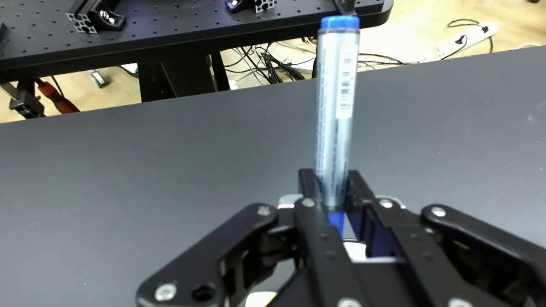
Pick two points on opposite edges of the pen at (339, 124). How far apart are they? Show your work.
Physical size ~ 1.7 cm
Endpoints: (317, 123), (352, 125)
Apparent size = sqrt((352 - 317)**2 + (125 - 123)**2) = 35 px
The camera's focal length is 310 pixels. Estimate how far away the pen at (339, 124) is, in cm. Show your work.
Depth = focal length * physical size / apparent size = 310 * 1.7 / 35 = 15.1 cm
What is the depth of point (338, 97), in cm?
14.4
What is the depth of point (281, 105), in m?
0.416
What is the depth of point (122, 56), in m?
0.457
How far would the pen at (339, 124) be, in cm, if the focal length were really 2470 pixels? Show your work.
Depth = focal length * physical size / apparent size = 2470 * 1.7 / 35 = 120.0 cm
